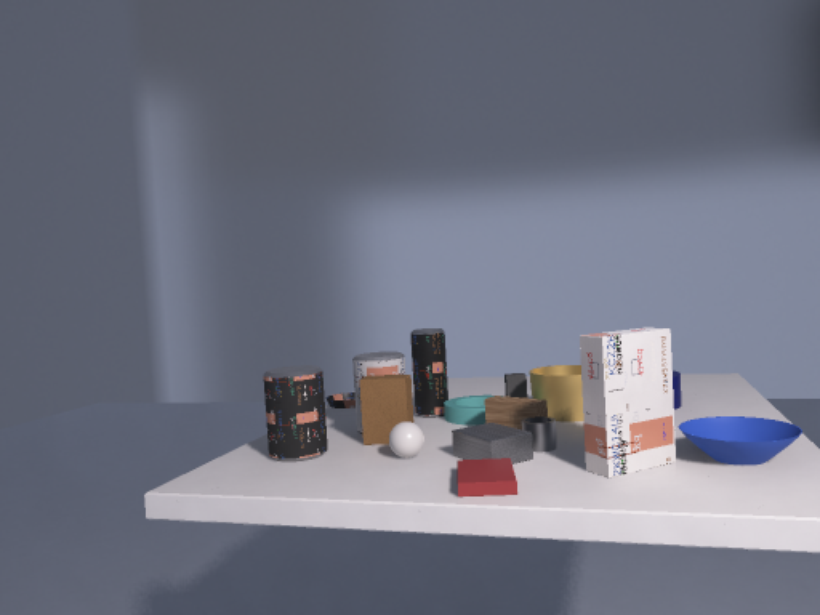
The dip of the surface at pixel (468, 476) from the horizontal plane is 1°.
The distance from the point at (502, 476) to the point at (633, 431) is 15.0 cm.
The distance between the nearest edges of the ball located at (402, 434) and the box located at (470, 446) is 3.5 cm.
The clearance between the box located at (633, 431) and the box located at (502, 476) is 7.9 cm.
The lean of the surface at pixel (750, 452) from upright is 46°.
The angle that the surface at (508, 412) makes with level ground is 90°.
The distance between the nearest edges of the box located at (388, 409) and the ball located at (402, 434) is 4.0 cm.
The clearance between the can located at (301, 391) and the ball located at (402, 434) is 8.7 cm.
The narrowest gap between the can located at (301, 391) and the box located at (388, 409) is 5.0 cm.
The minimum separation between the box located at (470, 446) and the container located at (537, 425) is 2.0 cm.
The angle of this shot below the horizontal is 3°.
